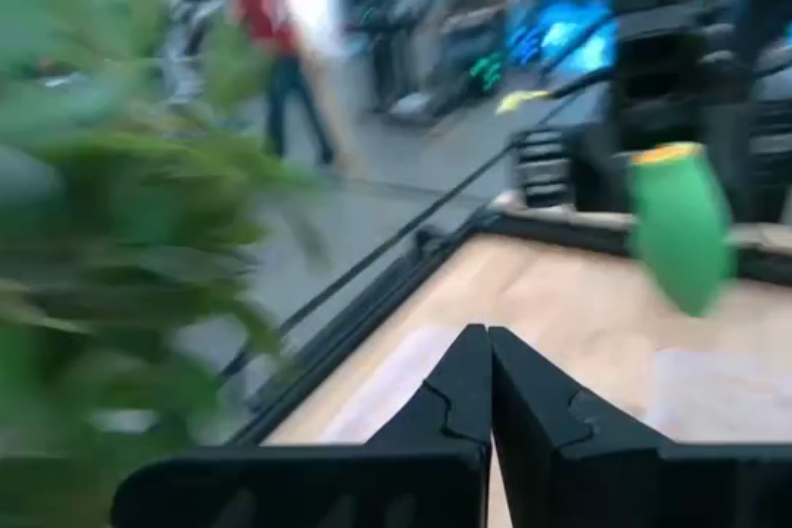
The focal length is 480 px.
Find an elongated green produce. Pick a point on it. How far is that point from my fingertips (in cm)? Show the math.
Where the fingertips would meet: pixel (492, 351), depth ≈ 11.0 cm
Elongated green produce: pixel (684, 251), depth ≈ 24.1 cm
Forward = object depth - fingertip depth = 24.1 - 11.0 = 13.1 cm
Right of the fingertips ≈ 11.0 cm
Down from the fingertips ≈ -2.8 cm
Distance = √(forward² + right² + down²) = √(13.1² + 11.0² + (-2.8)²) = 17.3 cm
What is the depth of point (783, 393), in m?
0.502
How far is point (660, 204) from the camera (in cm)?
24.4
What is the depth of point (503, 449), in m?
0.089
